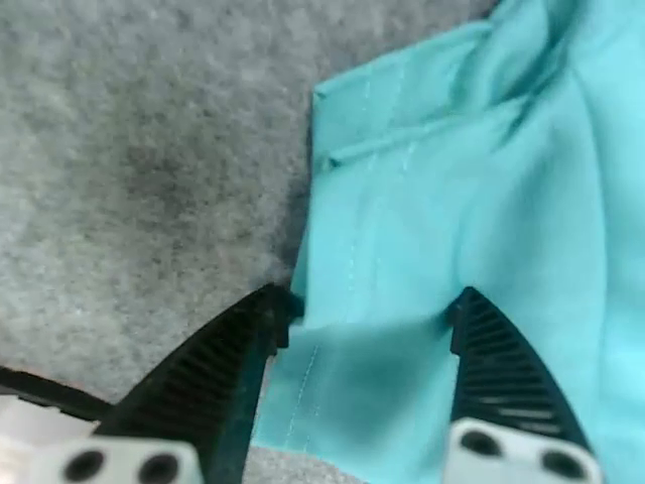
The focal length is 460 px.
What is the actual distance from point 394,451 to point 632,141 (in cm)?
10.5

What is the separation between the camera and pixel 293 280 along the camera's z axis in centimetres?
11.7

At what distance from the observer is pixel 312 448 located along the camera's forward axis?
0.483 feet

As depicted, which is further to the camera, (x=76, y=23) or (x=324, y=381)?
(x=324, y=381)

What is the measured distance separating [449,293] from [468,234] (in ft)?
0.06

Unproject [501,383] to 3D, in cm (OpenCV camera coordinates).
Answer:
(3.5, 2.8, 8.7)

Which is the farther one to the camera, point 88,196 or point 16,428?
point 16,428

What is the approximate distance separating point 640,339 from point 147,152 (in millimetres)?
128

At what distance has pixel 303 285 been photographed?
117mm

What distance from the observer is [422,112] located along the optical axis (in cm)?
9.4

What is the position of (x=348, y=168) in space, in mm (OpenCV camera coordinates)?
(7, -15, 102)

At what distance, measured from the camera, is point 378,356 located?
129 mm

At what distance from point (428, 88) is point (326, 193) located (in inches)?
1.22

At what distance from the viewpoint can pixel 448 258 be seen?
11.1 cm

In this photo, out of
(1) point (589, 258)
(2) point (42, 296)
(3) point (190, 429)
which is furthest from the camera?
(2) point (42, 296)

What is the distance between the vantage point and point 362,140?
0.324 ft

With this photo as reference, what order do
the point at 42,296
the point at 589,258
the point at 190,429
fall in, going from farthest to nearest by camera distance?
the point at 42,296
the point at 589,258
the point at 190,429

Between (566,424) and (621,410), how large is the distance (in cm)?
7.0

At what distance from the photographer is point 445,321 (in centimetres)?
12.1

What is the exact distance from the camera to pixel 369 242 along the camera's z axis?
0.359 feet

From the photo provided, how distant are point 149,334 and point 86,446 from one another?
0.203 feet

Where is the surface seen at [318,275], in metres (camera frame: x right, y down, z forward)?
(0.001, 0.010, 0.114)

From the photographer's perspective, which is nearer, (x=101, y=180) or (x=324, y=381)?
(x=101, y=180)
